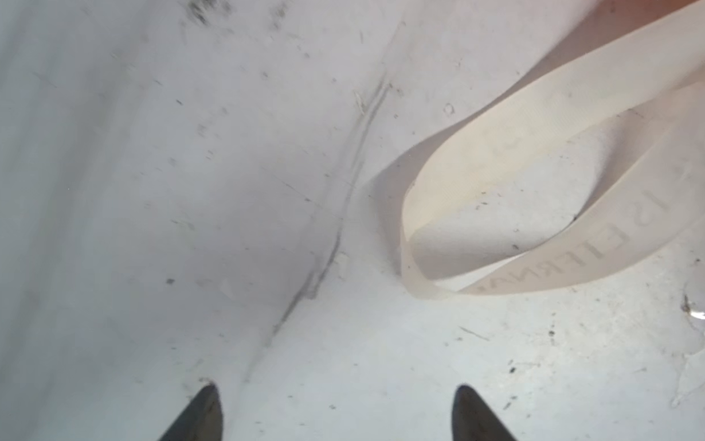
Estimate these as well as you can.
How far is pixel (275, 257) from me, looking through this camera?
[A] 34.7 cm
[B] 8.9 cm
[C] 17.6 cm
[C]
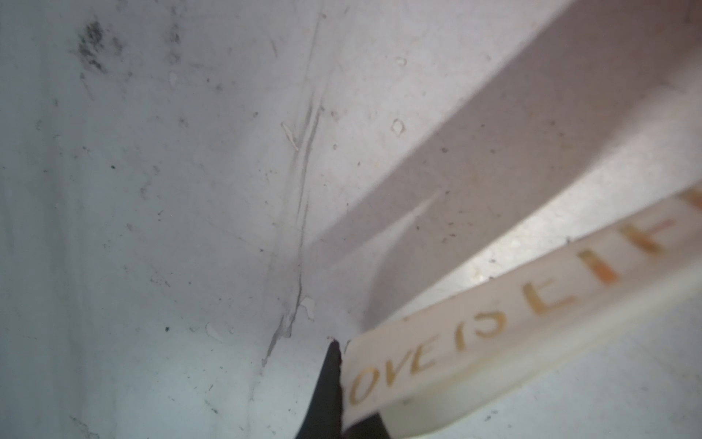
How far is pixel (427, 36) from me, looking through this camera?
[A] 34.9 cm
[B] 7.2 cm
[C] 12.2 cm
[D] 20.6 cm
[B]
